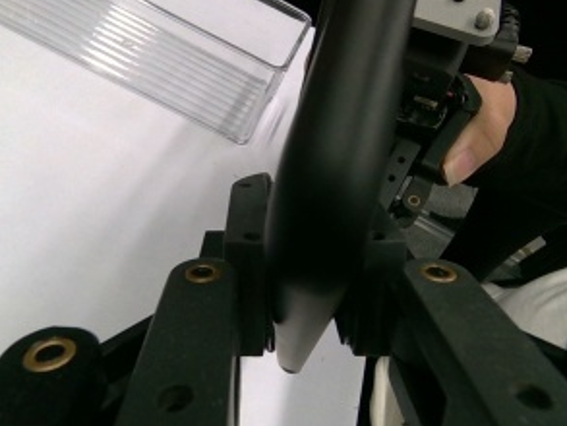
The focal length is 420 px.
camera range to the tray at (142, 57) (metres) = 0.343
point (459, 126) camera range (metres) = 0.189
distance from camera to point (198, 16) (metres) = 0.414
